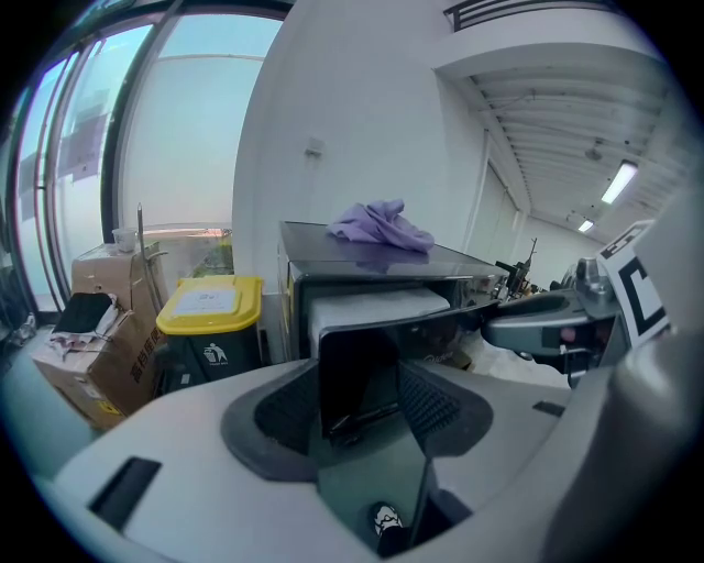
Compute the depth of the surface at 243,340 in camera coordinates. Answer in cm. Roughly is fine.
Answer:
That's 49cm.
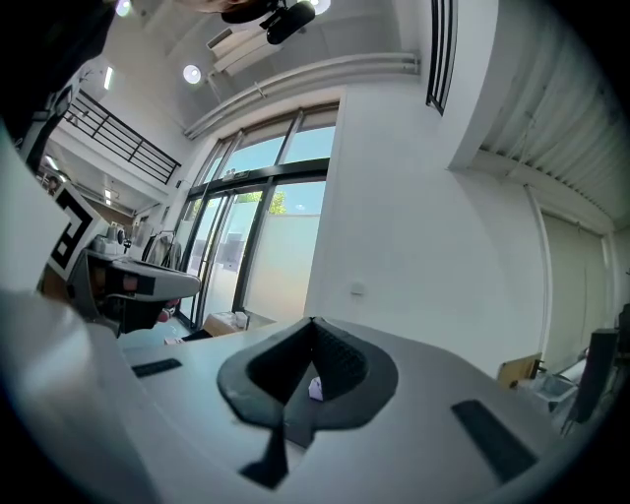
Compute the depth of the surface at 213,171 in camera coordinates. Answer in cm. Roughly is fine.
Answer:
That's 283cm.
